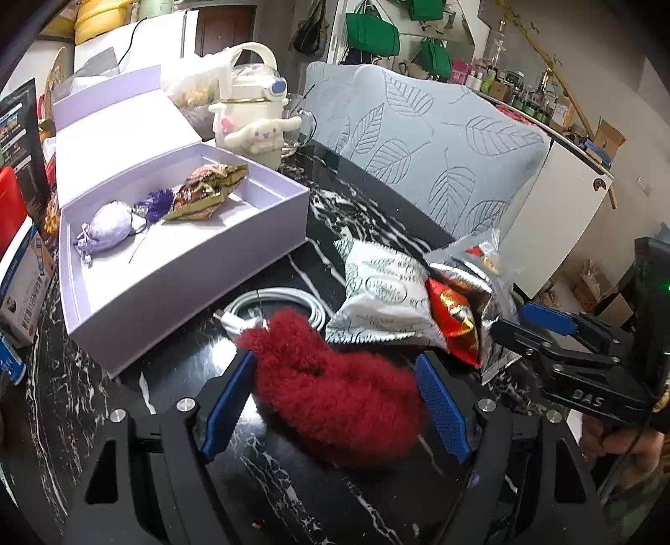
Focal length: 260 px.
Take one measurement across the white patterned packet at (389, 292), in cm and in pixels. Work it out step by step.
True span ≈ 6.7 cm
Endpoints: (386, 342), (393, 249)
Apparent span = √((393 - 386)² + (342 - 249)²) = 93 px
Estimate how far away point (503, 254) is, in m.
1.348
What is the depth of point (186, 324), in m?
0.173
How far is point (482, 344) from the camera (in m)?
0.176
